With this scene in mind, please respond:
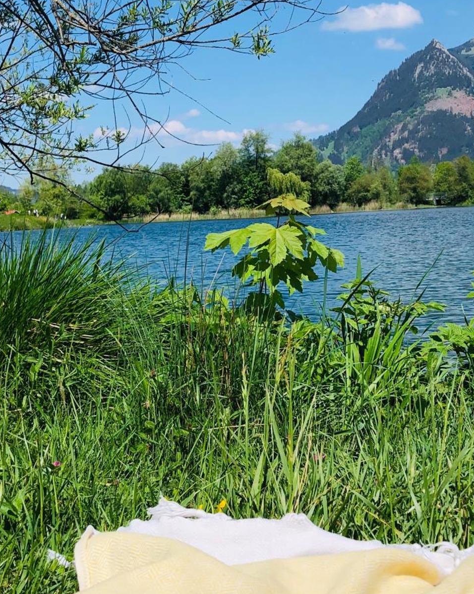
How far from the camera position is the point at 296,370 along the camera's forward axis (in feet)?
12.2

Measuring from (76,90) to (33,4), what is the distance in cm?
47

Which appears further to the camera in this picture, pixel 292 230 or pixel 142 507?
pixel 292 230

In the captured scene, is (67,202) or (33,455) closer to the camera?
(33,455)

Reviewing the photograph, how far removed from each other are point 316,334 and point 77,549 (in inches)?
103

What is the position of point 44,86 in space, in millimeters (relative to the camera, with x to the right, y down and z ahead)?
(-1029, -1127, 3758)

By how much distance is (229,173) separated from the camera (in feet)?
18.2

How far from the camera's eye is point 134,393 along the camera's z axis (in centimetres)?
342

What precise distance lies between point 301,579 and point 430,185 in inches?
2924

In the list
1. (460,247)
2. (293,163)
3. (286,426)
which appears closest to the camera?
(286,426)

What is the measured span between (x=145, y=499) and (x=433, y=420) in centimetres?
126

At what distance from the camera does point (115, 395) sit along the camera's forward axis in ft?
11.8

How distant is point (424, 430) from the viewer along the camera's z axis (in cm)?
312

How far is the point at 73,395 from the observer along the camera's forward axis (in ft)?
12.3

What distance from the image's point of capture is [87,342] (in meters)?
4.33

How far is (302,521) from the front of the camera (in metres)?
2.28

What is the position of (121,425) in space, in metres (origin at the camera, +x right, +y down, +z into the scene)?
(-0.52, 0.57, 3.28)

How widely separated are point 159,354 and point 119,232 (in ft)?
3.77

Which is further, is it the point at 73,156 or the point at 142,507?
the point at 73,156

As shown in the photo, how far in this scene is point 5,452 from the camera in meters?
2.81

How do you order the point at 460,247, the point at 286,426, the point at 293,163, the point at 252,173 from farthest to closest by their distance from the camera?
the point at 460,247 > the point at 293,163 > the point at 252,173 > the point at 286,426

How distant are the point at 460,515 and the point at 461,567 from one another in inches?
25.6

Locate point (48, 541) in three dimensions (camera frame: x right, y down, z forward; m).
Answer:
(-0.57, 0.74, 2.23)
